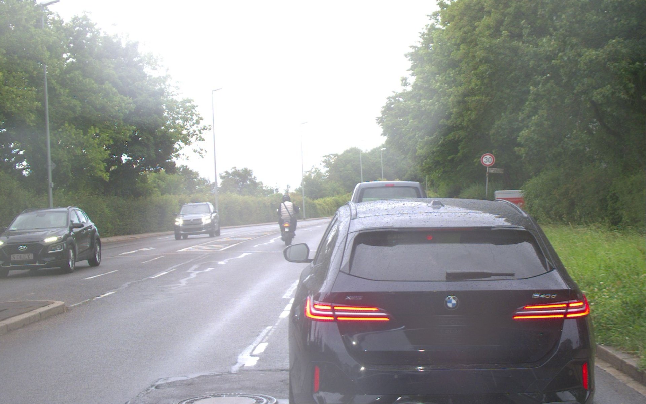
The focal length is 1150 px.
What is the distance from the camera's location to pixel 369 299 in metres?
6.20

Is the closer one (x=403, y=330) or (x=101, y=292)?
(x=403, y=330)

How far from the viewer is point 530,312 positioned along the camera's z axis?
6189 millimetres

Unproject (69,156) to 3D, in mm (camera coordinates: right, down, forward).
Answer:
(-11421, -1882, 52425)

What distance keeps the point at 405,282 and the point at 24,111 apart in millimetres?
46533

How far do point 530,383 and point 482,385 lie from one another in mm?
276

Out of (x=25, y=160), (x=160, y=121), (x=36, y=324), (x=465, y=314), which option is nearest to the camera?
(x=465, y=314)

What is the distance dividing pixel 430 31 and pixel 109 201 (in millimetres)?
19447

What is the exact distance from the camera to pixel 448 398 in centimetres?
606

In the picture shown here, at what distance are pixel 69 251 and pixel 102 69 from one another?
113 ft

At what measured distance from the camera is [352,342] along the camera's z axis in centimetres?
614

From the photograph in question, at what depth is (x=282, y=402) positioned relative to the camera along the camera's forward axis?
6167mm

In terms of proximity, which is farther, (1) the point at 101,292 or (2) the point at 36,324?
(1) the point at 101,292

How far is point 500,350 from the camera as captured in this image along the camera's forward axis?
610 centimetres

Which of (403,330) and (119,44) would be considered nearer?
(403,330)

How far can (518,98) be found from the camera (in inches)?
1274

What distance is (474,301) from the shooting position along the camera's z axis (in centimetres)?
611

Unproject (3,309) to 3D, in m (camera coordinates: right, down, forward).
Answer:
(-4.13, 1.44, 15.02)

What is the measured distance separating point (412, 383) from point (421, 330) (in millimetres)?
288

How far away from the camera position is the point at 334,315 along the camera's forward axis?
20.3ft

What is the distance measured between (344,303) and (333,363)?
12.8 inches

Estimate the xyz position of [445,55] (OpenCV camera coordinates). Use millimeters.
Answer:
(5891, -6703, 54504)

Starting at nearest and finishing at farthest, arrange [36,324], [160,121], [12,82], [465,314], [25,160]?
[465,314]
[36,324]
[12,82]
[25,160]
[160,121]
